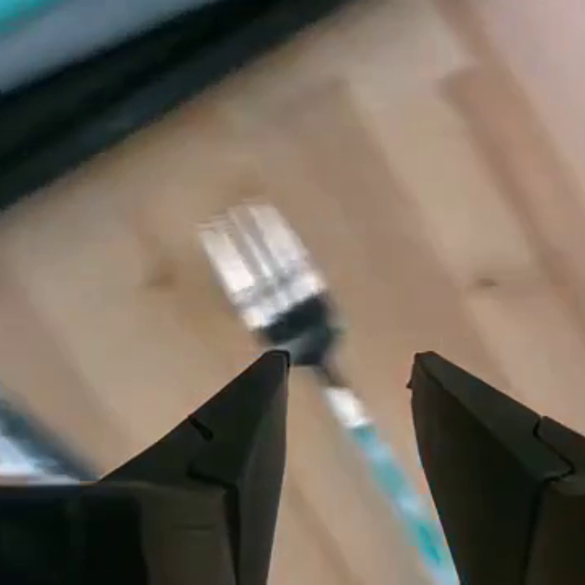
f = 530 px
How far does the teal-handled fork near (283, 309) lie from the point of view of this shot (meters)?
0.196 m

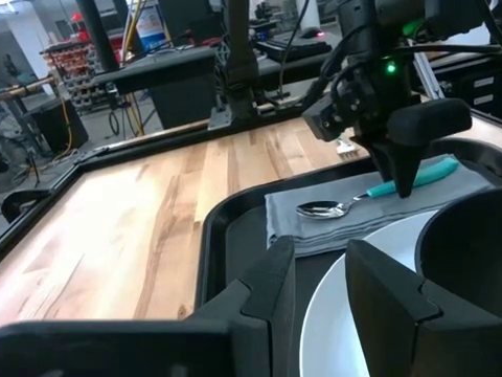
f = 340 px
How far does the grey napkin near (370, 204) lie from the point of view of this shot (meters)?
0.371 m

